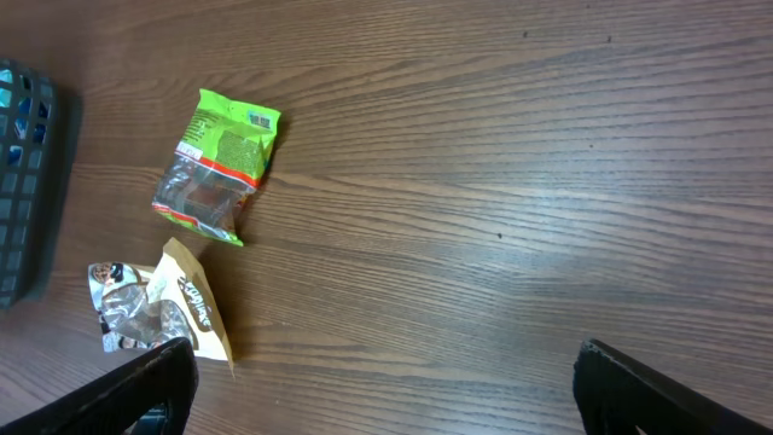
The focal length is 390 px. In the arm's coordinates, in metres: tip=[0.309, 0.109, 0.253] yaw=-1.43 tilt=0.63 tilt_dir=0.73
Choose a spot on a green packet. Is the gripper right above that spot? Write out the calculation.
Green packet: at (215, 170)
Where the gripper would land: (498, 279)
Error right in the picture ~ -0.299 m
Error up in the picture ~ 0.111 m
Picture right, in the arm's axes = (cos(yaw), sin(yaw)) = (cos(-1.43), sin(-1.43)) = (0.140, -0.990)
Picture up, in the arm's axes = (-sin(yaw), cos(yaw)) = (0.990, 0.140)
Move = error right * picture right + error up * picture up = -0.299 * (0.140, -0.990) + 0.111 * (0.990, 0.140) = (0.068, 0.312) m
Target = tip + move = (0.309, 0.109) + (0.068, 0.312) = (0.377, 0.421) m
Distance to move = sqrt(0.068**2 + 0.312**2) = 0.319 m
Lined up (within 0.02 m)? 0.319 >= 0.02, so no
